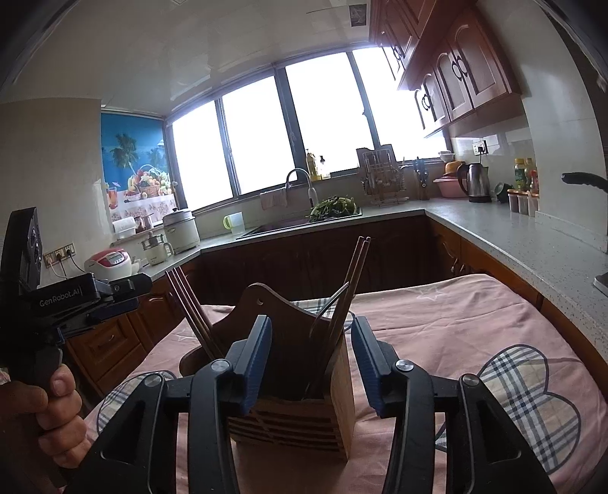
What distance is there between the surface at (170,296) and the surface at (418,83)?
A) 370.5 centimetres
B) 642.1 centimetres
C) 213.8 centimetres
D) 1112.7 centimetres
C
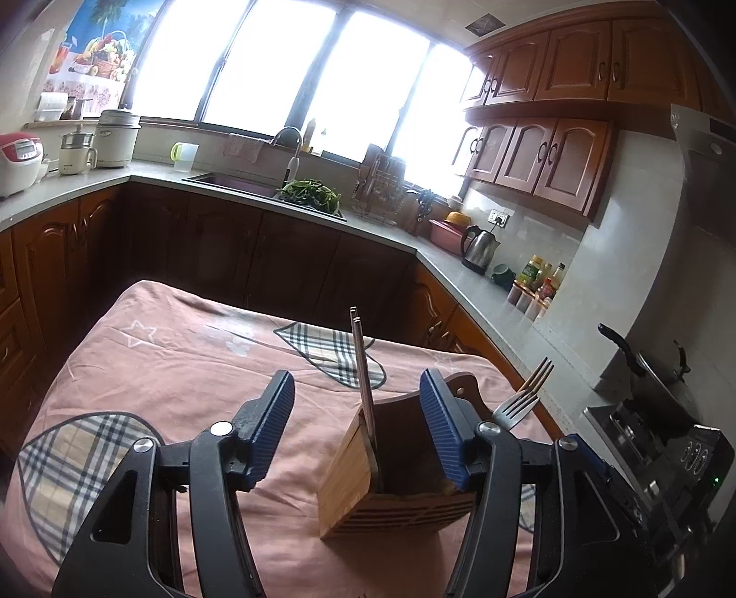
What distance is there between the surface at (139,378) and the surface at (312,77)?
A) 194.9 centimetres
B) 95.2 centimetres
A
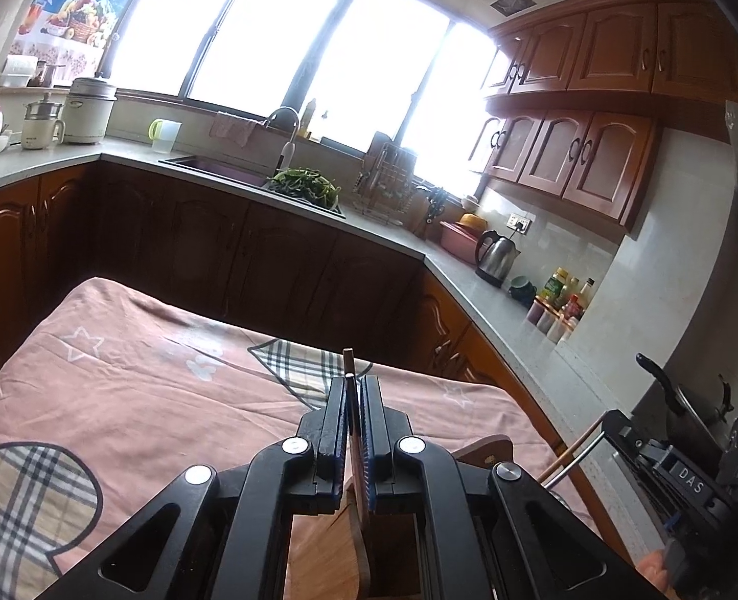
What distance is there between the surface at (604,176) and the surface at (436,480)?
A) 228.8 centimetres
B) 116.9 centimetres
B
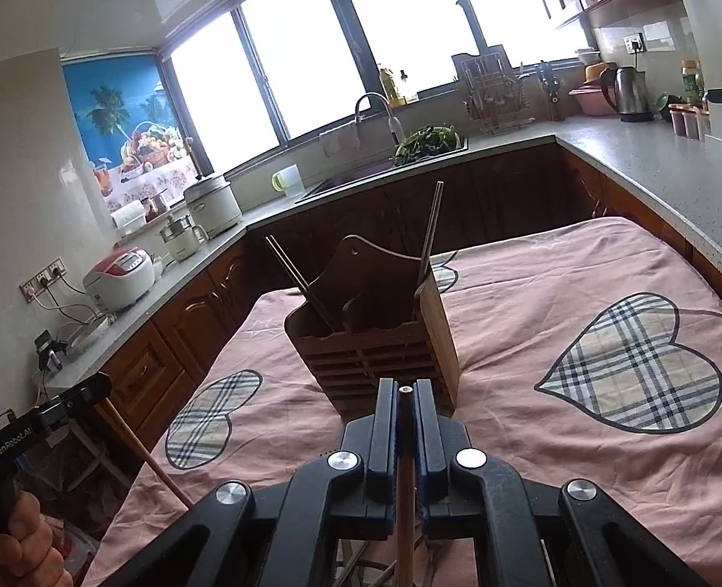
What distance is there between the surface at (631,319) and the surface at (122,458)?
A) 281.0 centimetres
B) 144.1 centimetres
B
